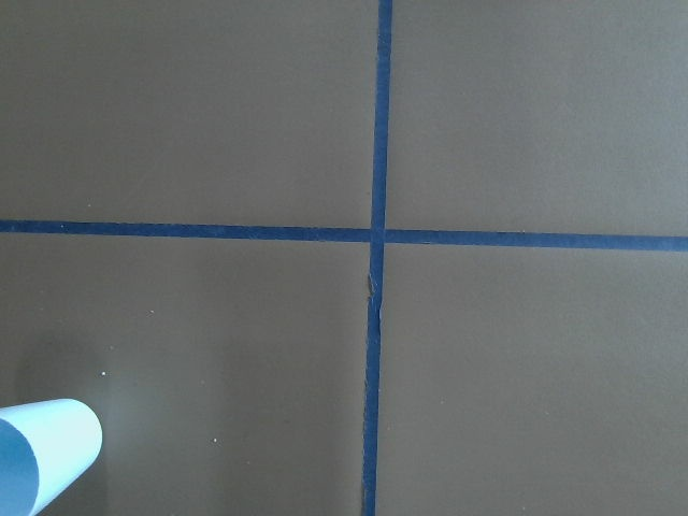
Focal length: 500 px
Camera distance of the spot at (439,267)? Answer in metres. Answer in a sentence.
The z-distance from the camera to the spot at (439,267) is 0.360 meters.

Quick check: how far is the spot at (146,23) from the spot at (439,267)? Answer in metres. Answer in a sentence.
Taking depth into account, the spot at (146,23) and the spot at (439,267) are 0.293 meters apart.

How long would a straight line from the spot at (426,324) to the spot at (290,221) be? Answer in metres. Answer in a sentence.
Measured in 3D, the distance from the spot at (426,324) to the spot at (290,221) is 0.125 meters.

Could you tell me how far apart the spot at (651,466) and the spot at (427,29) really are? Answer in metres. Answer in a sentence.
The actual distance between the spot at (651,466) and the spot at (427,29) is close to 0.348 meters.

